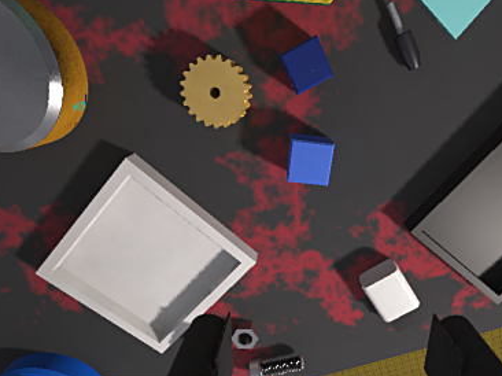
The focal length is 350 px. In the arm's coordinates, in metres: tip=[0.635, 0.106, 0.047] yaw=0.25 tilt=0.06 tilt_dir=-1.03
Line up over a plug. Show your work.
Plug: at (391, 295)
Spot straight below the gripper: (307, 205)
Gap right in the picture: about 0.062 m
Gap up in the picture: about -0.061 m
Picture right, in the arm's axes = (cos(yaw), sin(yaw)) = (cos(0.25), sin(0.25)) = (0.969, 0.247)
Picture up, in the arm's axes = (-sin(yaw), cos(yaw)) = (-0.247, 0.969)
Move = gap right * picture right + gap up * picture up = 0.062 * (0.969, 0.247) + (-0.061) * (-0.247, 0.969) = (0.075, -0.044) m
Goal = tip + move = (0.635, 0.106) + (0.075, -0.044) = (0.710, 0.062) m
Length of the move = sqrt(0.075^2 + (-0.044)^2) = 0.087 m
Lined up before the move (within 0.02 m)? 0.087 >= 0.02, so no
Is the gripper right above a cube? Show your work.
Cube: at (306, 65)
Spot straight below the gripper: (307, 205)
Gap right in the picture: about -0.005 m
Gap up in the picture: about 0.089 m
Picture right, in the arm's axes = (cos(yaw), sin(yaw)) = (cos(0.25), sin(0.25)) = (0.969, 0.247)
Picture up, in the arm's axes = (-sin(yaw), cos(yaw)) = (-0.247, 0.969)
Move = gap right * picture right + gap up * picture up = -0.005 * (0.969, 0.247) + 0.089 * (-0.247, 0.969) = (-0.027, 0.085) m
Goal = tip + move = (0.635, 0.106) + (-0.027, 0.085) = (0.608, 0.191) m
Length of the move = sqrt((-0.027)^2 + 0.085^2) = 0.089 m
Lined up (within 0.02 m)? 0.089 >= 0.02, so no
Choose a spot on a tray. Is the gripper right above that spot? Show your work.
Tray: at (147, 255)
Spot straight below the gripper: (307, 205)
Gap right in the picture: about -0.116 m
Gap up in the picture: about -0.038 m
Picture right, in the arm's axes = (cos(yaw), sin(yaw)) = (cos(0.25), sin(0.25)) = (0.969, 0.247)
Picture up, in the arm's axes = (-sin(yaw), cos(yaw)) = (-0.247, 0.969)
Move = gap right * picture right + gap up * picture up = -0.116 * (0.969, 0.247) + (-0.038) * (-0.247, 0.969) = (-0.103, -0.065) m
Goal = tip + move = (0.635, 0.106) + (-0.103, -0.065) = (0.532, 0.041) m
Length of the move = sqrt((-0.103)^2 + (-0.065)^2) = 0.122 m
Lined up (within 0.02 m)? 0.122 >= 0.02, so no
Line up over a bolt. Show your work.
Bolt: at (272, 368)
Spot straight below the gripper: (307, 205)
Gap right in the picture: about -0.025 m
Gap up in the picture: about -0.136 m
Picture right, in the arm's axes = (cos(yaw), sin(yaw)) = (cos(0.25), sin(0.25)) = (0.969, 0.247)
Picture up, in the arm's axes = (-sin(yaw), cos(yaw)) = (-0.247, 0.969)
Move = gap right * picture right + gap up * picture up = -0.025 * (0.969, 0.247) + (-0.136) * (-0.247, 0.969) = (0.009, -0.138) m
Goal = tip + move = (0.635, 0.106) + (0.009, -0.138) = (0.644, -0.032) m
Length of the move = sqrt(0.009^2 + (-0.138)^2) = 0.138 m
Lined up before the move (within 0.02 m)? 0.138 >= 0.02, so no
